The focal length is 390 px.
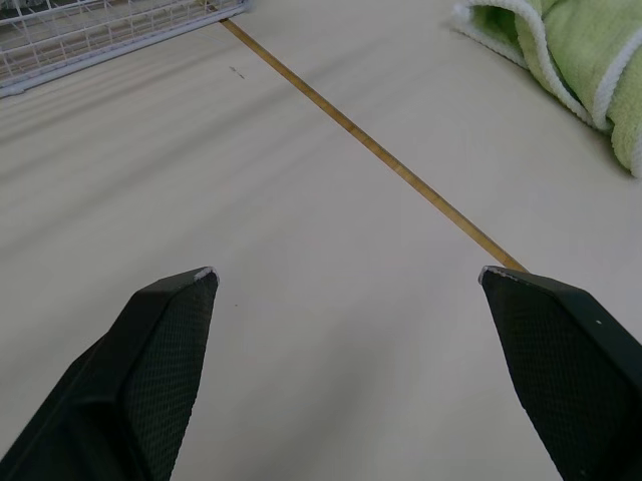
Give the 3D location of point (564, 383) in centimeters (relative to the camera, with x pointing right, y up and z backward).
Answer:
(4.3, -2.4, -6.9)

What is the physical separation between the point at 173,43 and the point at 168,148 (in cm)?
10.1

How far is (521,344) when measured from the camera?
3.27 inches

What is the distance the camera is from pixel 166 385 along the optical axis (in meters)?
0.07

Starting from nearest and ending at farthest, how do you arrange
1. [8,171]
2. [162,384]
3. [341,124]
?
[162,384] → [8,171] → [341,124]

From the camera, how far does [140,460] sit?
2.43 inches

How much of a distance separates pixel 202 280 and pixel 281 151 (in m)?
0.16

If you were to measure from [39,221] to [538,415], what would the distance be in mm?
218

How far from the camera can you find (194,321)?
0.274 feet

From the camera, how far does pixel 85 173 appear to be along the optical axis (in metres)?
0.21

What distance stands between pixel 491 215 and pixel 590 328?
187mm

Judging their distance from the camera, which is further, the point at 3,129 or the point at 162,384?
the point at 3,129

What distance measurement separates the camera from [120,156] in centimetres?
21.8

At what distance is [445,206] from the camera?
238 millimetres

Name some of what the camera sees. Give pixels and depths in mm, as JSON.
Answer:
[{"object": "green cloth", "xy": [573, 60], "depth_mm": 286}]

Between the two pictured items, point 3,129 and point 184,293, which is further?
point 3,129

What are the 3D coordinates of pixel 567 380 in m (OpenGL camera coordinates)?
(0.043, -0.024, -0.068)

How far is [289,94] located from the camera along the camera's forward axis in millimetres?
270
